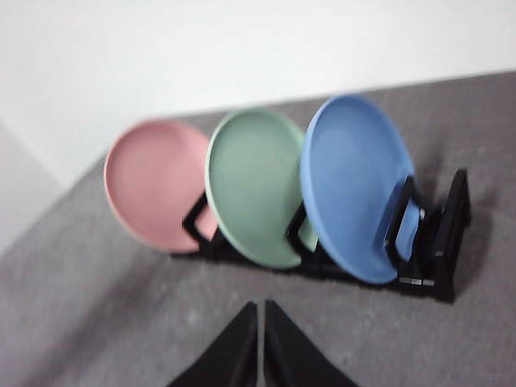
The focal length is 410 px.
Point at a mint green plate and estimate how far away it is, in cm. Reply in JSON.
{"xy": [253, 176], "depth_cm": 49.6}
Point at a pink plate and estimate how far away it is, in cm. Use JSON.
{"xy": [153, 167], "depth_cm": 60.3}
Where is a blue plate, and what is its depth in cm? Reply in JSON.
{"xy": [355, 163], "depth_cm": 45.7}
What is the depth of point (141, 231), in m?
0.549
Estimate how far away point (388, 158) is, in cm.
48.7
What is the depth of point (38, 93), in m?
1.232
